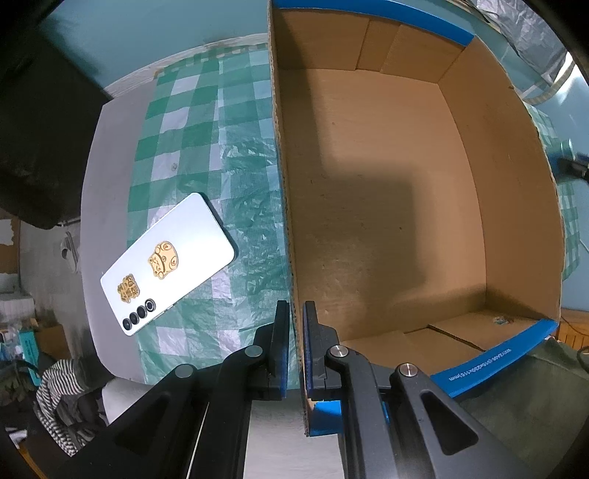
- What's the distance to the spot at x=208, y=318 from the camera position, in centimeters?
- Approximately 18.8 centimeters.
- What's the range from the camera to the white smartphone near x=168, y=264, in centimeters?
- Approximately 18.7 centimeters.
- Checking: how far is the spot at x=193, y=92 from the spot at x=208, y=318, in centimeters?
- Approximately 25.3 centimeters.
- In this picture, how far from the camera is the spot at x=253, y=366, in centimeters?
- Approximately 7.1 centimeters.
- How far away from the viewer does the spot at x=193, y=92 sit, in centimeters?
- Approximately 20.3 centimeters.
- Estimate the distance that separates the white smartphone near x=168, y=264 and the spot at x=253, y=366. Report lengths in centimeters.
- Approximately 15.7 centimeters.
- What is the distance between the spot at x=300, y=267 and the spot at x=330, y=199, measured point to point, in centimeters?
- Approximately 6.4 centimeters.
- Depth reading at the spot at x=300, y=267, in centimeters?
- Approximately 18.9 centimeters.
